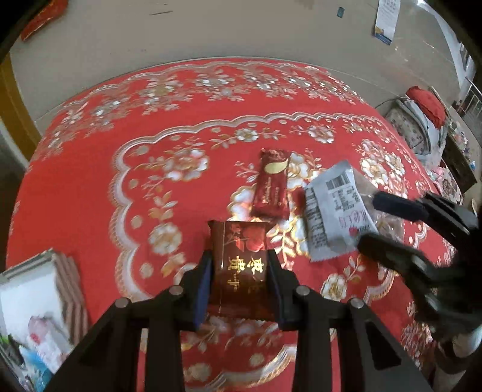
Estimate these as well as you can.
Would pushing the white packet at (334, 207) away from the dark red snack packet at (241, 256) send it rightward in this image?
yes
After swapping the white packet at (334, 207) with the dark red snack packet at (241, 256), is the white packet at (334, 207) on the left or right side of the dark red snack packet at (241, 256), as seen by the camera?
left
